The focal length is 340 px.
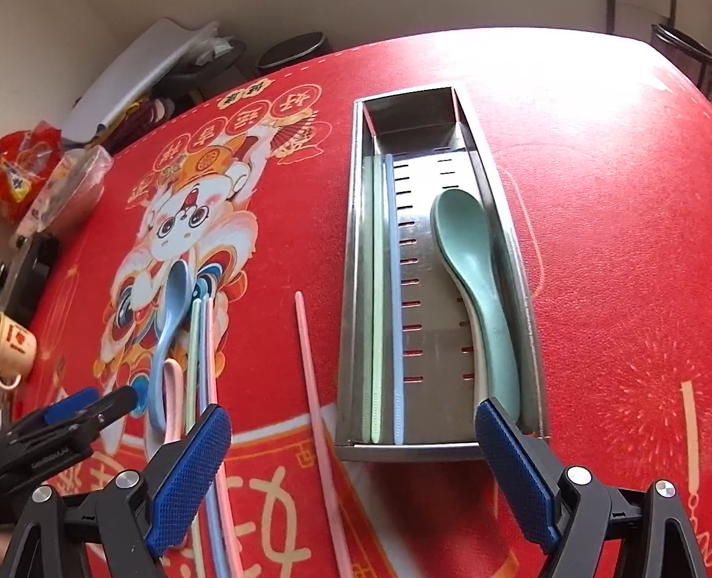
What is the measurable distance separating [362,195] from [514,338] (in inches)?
5.16

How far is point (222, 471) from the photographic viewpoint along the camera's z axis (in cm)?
19.2

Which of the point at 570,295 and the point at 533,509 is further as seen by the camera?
the point at 570,295

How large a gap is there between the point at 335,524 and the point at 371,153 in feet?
0.896

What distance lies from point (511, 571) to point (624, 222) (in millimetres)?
240

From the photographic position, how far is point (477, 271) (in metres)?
0.187

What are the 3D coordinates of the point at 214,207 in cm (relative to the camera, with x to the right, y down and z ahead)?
(-14.7, -8.7, 32.9)

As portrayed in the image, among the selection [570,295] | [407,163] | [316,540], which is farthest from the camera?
[407,163]

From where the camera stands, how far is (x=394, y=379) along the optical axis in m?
0.188

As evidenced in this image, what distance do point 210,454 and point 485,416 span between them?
0.301 ft

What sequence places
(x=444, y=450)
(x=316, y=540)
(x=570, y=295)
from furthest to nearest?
(x=570, y=295) > (x=316, y=540) > (x=444, y=450)

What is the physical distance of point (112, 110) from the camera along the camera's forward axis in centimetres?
63.9

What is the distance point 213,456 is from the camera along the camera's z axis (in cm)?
9.4

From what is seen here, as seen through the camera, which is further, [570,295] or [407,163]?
[407,163]

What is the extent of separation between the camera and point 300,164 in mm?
318

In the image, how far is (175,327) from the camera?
0.250 meters

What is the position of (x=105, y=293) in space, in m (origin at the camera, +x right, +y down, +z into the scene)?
(-0.308, -0.002, 0.338)

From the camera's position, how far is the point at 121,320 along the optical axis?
30.1 cm

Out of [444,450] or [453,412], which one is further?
[453,412]

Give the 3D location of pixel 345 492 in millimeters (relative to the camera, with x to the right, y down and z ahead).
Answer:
(-6, 115, 168)

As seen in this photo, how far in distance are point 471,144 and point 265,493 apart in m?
0.291

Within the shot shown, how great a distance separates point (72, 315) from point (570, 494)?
533 millimetres

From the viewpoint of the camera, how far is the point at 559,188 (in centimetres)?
22.0
